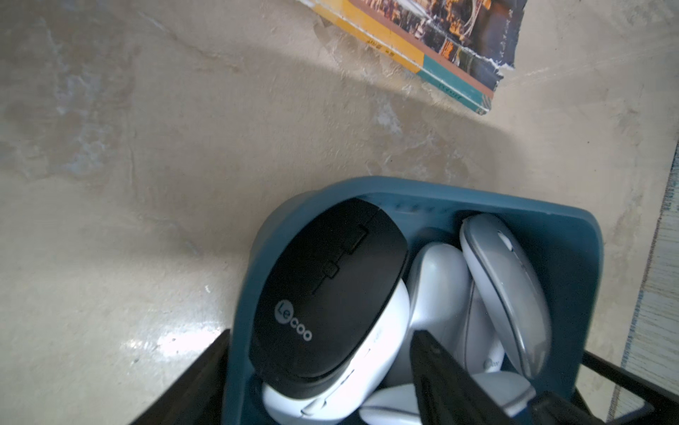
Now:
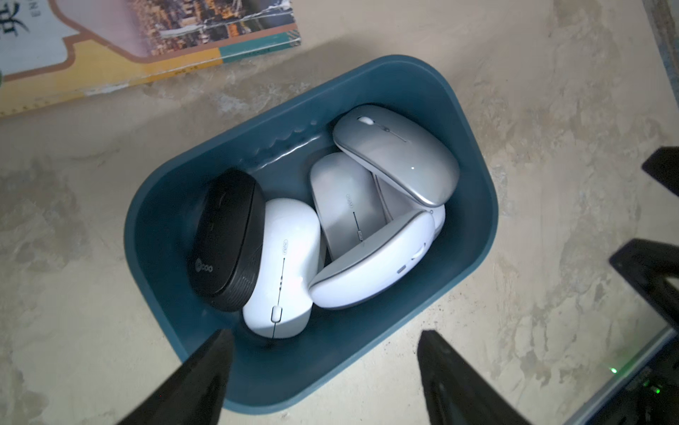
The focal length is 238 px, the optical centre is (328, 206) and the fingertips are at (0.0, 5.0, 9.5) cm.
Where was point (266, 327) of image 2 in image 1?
[286, 414]
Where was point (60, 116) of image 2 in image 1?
out of view
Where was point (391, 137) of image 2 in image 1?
[523, 279]
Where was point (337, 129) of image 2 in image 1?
[473, 228]
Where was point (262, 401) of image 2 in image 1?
out of view
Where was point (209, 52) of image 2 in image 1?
[414, 51]
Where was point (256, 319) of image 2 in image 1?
[281, 399]
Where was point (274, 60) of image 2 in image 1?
[449, 107]
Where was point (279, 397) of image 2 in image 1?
out of view
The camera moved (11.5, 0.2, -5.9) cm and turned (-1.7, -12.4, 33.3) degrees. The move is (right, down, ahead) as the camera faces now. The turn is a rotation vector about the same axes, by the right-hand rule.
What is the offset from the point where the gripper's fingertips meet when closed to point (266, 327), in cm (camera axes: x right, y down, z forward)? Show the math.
Same point in image 1: (286, 414)
Lens distortion: small
Without the rotation = (286, 414) rotated by (1.7, 12.4, -33.3) degrees = (456, 384)
Disparity in x = 456 - 266 = 190 px
Pixels from centre = 456 - 328 = 128 px
Depth = (focal length × move right - pixels from centre × move ahead) / disparity = (238 × 11.5 - 128 × (-5.9)) / 190 = (2737 - (-755.2)) / 190 = 3492.2 / 190 = 18.4 cm
Right of the camera ≈ -4.8 cm
Down from the camera ≈ 8.8 cm
From the fingertips = (right, down, depth) - fingertips = (-4.8, 8.8, 18.4) - (0.0, 5.0, 9.5) = (-4.8, 3.8, 8.9) cm
Between the fingers? no
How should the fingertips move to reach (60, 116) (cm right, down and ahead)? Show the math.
Same point in image 1: out of view, so can't triangulate
Estimated depth ≈ 17.5 cm
Right of the camera ≈ -19.8 cm
Down from the camera ≈ -6.2 cm
From the fingertips = (right, down, depth) - fingertips = (-19.8, -6.2, 17.5) - (0.0, 5.0, 9.5) = (-19.8, -11.2, 8.0) cm
Between the fingers? no
